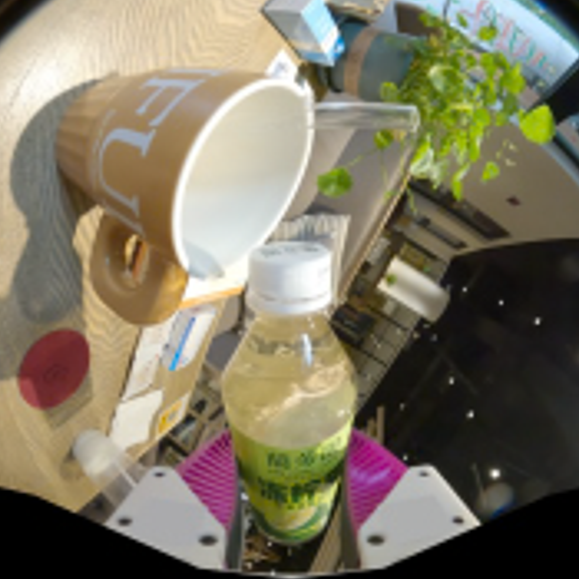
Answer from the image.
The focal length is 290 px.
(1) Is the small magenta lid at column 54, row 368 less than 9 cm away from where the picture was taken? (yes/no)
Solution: No.
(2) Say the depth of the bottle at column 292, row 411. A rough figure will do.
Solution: About 9 cm.
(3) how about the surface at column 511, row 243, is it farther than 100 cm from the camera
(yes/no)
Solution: Yes.
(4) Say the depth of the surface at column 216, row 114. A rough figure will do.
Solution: About 7 cm.
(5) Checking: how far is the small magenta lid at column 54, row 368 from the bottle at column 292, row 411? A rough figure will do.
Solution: About 23 cm.
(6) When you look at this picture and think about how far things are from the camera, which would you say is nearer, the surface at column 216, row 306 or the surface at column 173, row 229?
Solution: The surface at column 173, row 229.
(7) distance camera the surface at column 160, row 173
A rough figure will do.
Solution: About 7 cm.
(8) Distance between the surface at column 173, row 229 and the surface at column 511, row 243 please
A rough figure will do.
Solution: About 425 cm.
